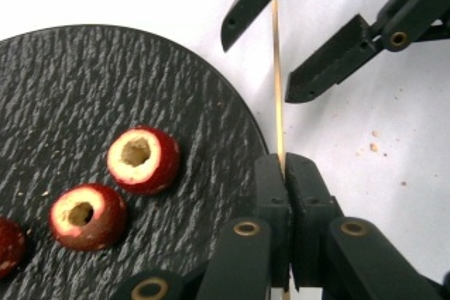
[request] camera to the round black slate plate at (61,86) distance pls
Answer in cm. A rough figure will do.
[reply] 16 cm.
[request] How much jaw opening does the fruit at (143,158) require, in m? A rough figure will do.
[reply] 0.03 m.
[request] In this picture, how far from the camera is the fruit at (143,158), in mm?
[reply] 139 mm.
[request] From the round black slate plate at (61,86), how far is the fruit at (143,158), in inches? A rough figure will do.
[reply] 3 in.
